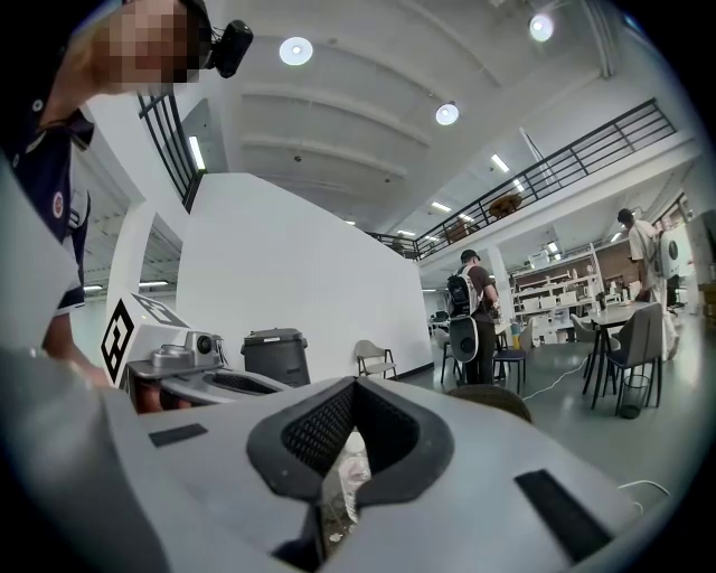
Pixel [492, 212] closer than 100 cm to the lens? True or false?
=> false
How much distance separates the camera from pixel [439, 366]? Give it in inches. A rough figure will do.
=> It's 112 in away.
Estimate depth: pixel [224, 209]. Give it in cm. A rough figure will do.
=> The camera is 163 cm from pixel [224, 209].
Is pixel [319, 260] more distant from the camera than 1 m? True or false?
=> true
